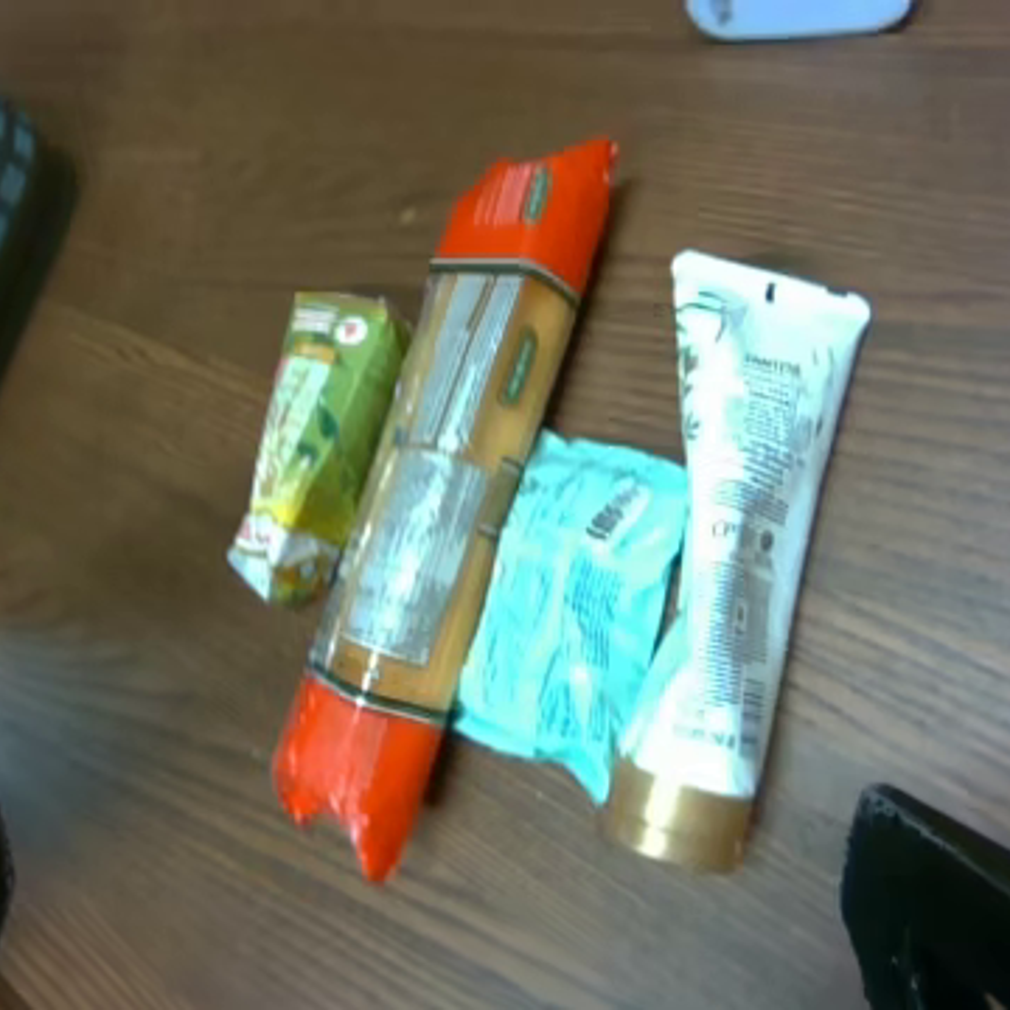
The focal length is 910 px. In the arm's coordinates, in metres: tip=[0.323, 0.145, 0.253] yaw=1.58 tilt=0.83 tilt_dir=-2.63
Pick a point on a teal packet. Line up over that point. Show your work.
Teal packet: at (570, 601)
Spot straight below the gripper: (762, 785)
Offset right in the picture ~ -0.062 m
Offset up in the picture ~ 0.065 m
Picture right, in the arm's axes = (cos(yaw), sin(yaw)) = (cos(1.58), sin(1.58)) = (-0.009, 1.000)
Picture up, in the arm's axes = (-sin(yaw), cos(yaw)) = (-1.000, -0.009)
Move = offset right * picture right + offset up * picture up = -0.062 * (-0.009, 1.000) + 0.065 * (-1.000, -0.009) = (-0.064, -0.063) m
Goal = tip + move = (0.323, 0.145) + (-0.064, -0.063) = (0.259, 0.082) m
Length of the move = sqrt((-0.064)**2 + (-0.063)**2) = 0.090 m
Already lined up (within 0.02 m)? 0.090 >= 0.02, so no
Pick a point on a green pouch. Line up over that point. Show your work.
Green pouch: at (321, 444)
Spot straight below the gripper: (762, 785)
Offset right in the picture ~ -0.172 m
Offset up in the picture ~ 0.141 m
Picture right, in the arm's axes = (cos(yaw), sin(yaw)) = (cos(1.58), sin(1.58)) = (-0.009, 1.000)
Picture up, in the arm's axes = (-sin(yaw), cos(yaw)) = (-1.000, -0.009)
Move = offset right * picture right + offset up * picture up = -0.172 * (-0.009, 1.000) + 0.141 * (-1.000, -0.009) = (-0.139, -0.173) m
Goal = tip + move = (0.323, 0.145) + (-0.139, -0.173) = (0.184, -0.028) m
Length of the move = sqrt((-0.139)**2 + (-0.173)**2) = 0.222 m
Already lined up (within 0.02 m)? 0.222 >= 0.02, so no
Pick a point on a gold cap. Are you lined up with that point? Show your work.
Gold cap: at (680, 820)
Spot straight below the gripper: (762, 785)
Offset right in the picture ~ -0.024 m
Offset up in the picture ~ -0.011 m
Picture right, in the arm's axes = (cos(yaw), sin(yaw)) = (cos(1.58), sin(1.58)) = (-0.009, 1.000)
Picture up, in the arm's axes = (-sin(yaw), cos(yaw)) = (-1.000, -0.009)
Move = offset right * picture right + offset up * picture up = -0.024 * (-0.009, 1.000) + (-0.011) * (-1.000, -0.009) = (0.011, -0.024) m
Goal = tip + move = (0.323, 0.145) + (0.011, -0.024) = (0.334, 0.121) m
Length of the move = sqrt(0.011**2 + (-0.024)**2) = 0.026 m
Lined up (within 0.02 m)? 0.026 >= 0.02, so no
